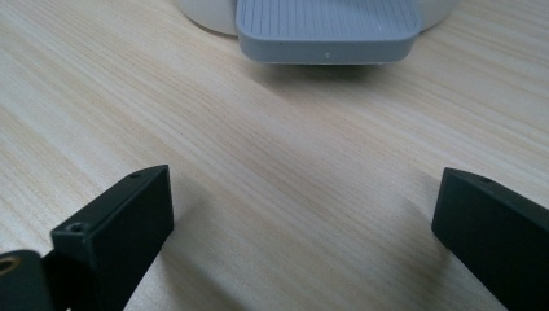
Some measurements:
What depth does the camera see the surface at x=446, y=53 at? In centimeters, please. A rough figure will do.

around 14 centimetres

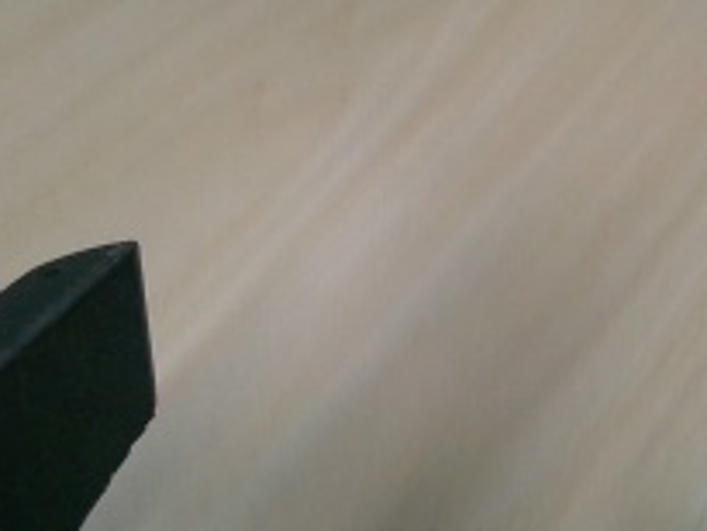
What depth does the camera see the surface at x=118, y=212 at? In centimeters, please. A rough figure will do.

around 18 centimetres

